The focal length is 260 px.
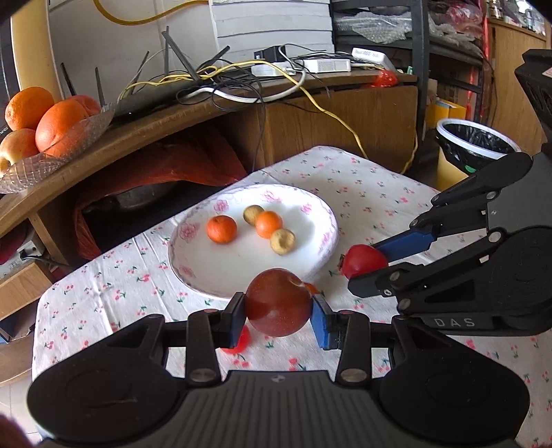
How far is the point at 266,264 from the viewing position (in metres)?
0.263

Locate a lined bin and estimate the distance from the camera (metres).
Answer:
(473, 145), 0.425 metres

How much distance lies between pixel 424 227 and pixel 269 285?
0.108m

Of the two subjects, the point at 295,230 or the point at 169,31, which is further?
the point at 169,31

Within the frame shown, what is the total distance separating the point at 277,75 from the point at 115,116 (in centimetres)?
34.0

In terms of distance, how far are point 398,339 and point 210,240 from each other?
0.817ft

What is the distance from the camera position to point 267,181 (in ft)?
1.256

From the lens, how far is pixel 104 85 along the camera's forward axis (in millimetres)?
451

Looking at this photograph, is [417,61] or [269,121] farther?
[417,61]

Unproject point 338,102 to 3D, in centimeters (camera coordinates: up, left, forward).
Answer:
(25.5, -11.3, 42.4)

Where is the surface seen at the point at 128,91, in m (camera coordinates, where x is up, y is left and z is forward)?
(0.335, 0.341, 0.439)

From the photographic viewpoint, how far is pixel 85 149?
26.4 centimetres

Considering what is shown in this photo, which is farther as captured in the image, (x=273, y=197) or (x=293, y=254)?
(x=273, y=197)

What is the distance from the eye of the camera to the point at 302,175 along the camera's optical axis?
39.3 cm

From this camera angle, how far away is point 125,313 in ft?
0.754

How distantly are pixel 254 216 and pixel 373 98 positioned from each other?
389mm

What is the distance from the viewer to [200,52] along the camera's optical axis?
54.0 cm

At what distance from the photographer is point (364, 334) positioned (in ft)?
0.265
